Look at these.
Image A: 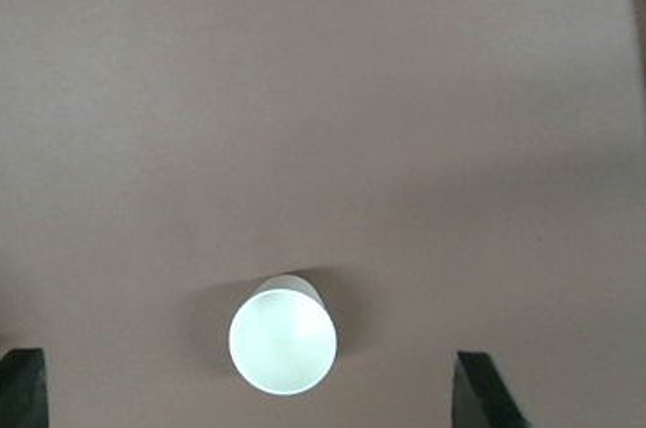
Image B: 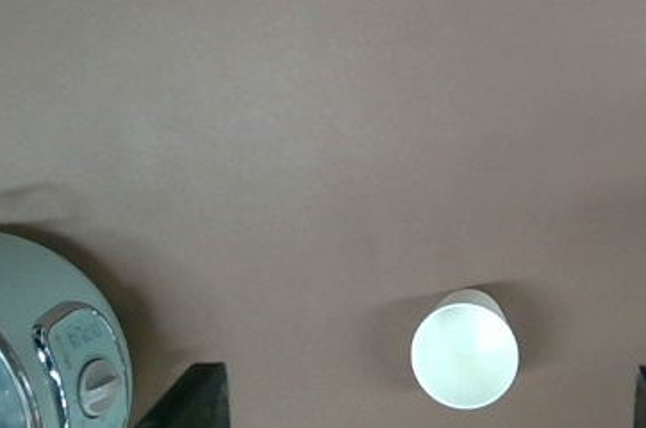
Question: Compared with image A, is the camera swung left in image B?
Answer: yes

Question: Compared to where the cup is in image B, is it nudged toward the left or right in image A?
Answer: left

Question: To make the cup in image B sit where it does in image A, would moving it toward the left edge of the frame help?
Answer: yes

